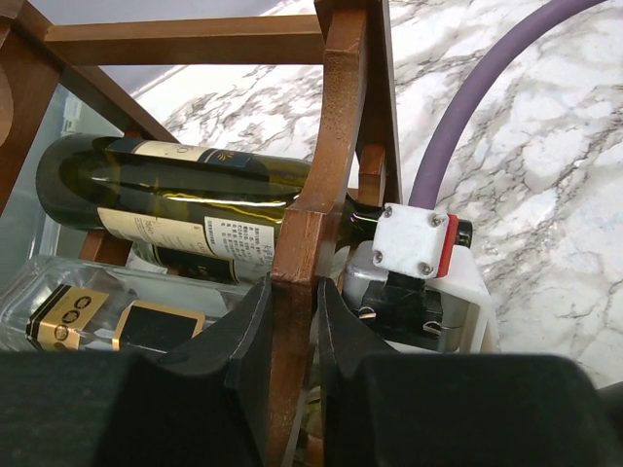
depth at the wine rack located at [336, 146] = 16.3 cm
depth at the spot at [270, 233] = 23.0 cm
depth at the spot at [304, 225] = 13.7 cm
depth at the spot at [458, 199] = 39.0 cm
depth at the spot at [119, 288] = 24.2 cm
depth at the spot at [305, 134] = 45.8 cm
